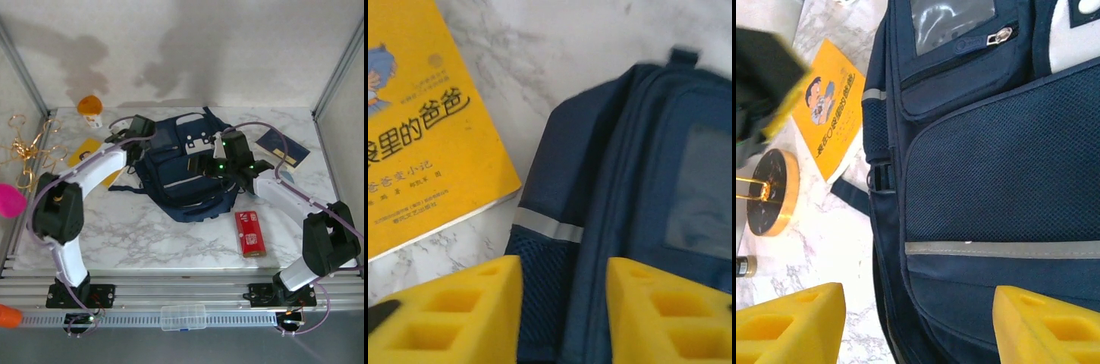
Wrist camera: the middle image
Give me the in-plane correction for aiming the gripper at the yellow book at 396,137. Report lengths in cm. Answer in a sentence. The offset is 11.0 cm left and 0.4 cm up.
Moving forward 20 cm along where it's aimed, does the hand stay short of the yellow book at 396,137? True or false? False
